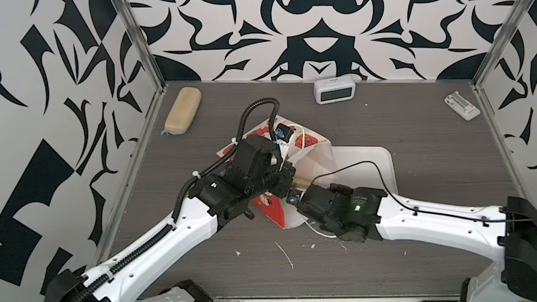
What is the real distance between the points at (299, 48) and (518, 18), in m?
0.690
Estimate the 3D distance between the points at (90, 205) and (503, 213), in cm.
96.3
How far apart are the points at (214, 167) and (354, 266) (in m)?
0.461
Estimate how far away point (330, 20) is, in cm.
108.9
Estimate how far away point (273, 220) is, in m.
0.820
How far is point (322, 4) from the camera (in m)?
1.043
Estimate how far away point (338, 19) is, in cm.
108.6
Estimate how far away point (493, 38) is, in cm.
114.1
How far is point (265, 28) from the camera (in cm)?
111.5
